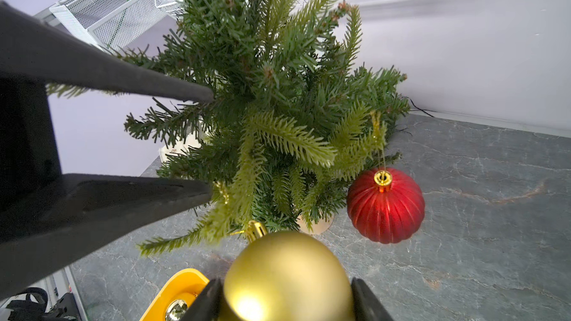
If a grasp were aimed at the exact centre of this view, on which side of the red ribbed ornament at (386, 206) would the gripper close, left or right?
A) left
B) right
A) left
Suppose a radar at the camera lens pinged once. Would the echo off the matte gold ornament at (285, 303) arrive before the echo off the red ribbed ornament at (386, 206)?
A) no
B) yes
B) yes
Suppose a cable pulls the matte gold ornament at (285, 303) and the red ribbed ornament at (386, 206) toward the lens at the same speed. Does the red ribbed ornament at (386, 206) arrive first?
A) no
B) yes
A) no
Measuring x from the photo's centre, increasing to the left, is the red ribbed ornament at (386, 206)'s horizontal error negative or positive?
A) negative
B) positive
A) negative
